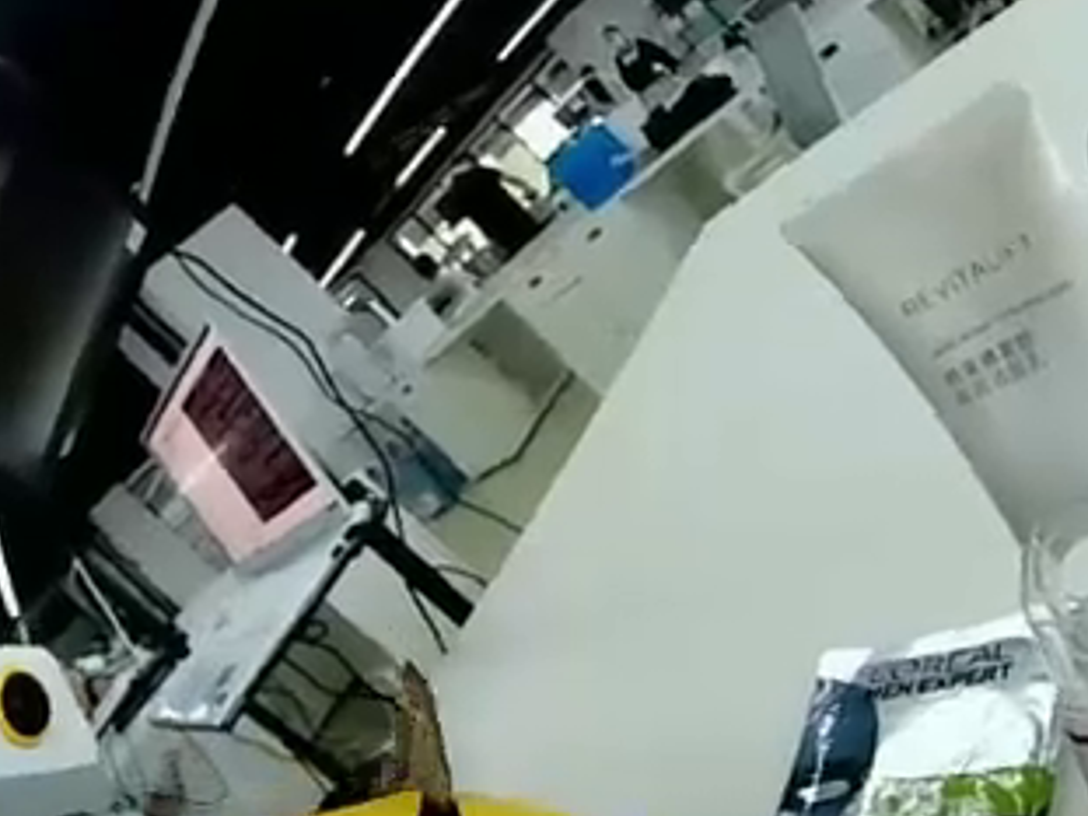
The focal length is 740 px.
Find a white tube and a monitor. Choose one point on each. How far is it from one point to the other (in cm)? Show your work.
White tube: pixel (960, 250), depth ~ 11.2 cm
Monitor: pixel (236, 467), depth ~ 81.9 cm
Difference in the image plane ~ 33.5 cm
Depth difference = 81.9 - 11.2 = 70.7 cm
Distance = sqrt(difference in the image plane**2 + depth difference**2) = sqrt(33.5**2 + 70.7**2) = 78.2 cm
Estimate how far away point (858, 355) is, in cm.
45.4
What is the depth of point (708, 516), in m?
0.479
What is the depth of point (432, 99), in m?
5.064
